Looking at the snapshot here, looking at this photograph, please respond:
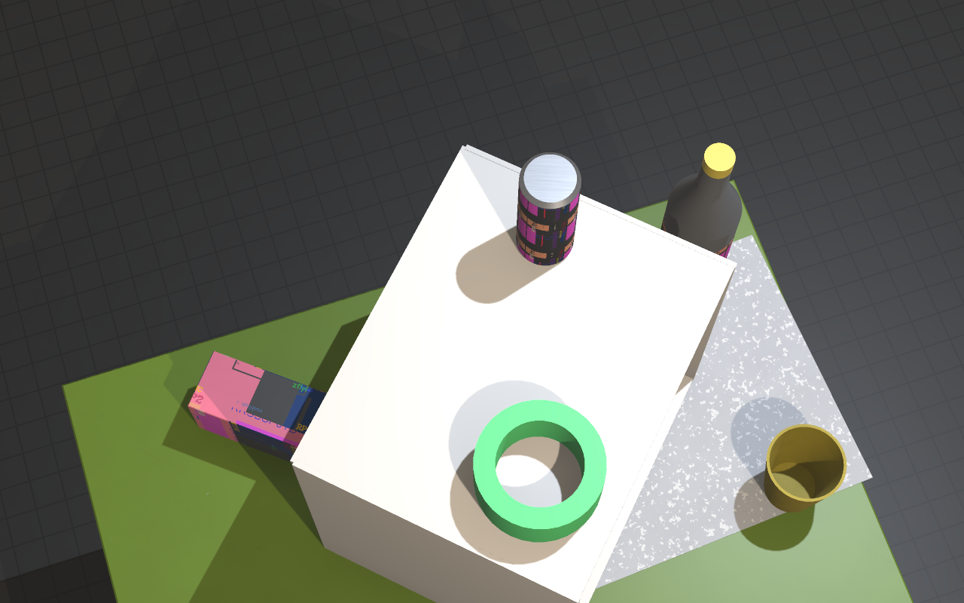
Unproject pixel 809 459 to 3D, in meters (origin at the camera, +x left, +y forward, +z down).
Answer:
(-0.347, 1.774, 0.167)

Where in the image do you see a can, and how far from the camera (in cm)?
[547, 208], 141.0 cm

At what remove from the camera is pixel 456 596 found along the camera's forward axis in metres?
1.66

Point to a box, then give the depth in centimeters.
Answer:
[254,405], 174.2 centimeters

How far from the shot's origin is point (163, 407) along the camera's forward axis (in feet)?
5.98

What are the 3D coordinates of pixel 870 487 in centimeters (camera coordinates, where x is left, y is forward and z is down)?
(-56.1, 241.8, 26.8)

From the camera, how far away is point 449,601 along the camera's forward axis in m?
1.70

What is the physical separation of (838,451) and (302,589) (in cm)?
57.3

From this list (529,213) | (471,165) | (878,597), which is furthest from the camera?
(878,597)

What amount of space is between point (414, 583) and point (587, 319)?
0.37m

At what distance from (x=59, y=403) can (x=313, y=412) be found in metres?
0.85

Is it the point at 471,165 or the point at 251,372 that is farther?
the point at 251,372

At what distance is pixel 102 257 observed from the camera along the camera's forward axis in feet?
8.35

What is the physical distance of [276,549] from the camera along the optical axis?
5.797 ft

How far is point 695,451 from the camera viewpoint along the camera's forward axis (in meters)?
1.80

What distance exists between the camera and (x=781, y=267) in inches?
100.02

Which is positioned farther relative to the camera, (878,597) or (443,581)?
(878,597)

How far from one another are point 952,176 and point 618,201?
1.707ft

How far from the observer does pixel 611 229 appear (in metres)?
1.54
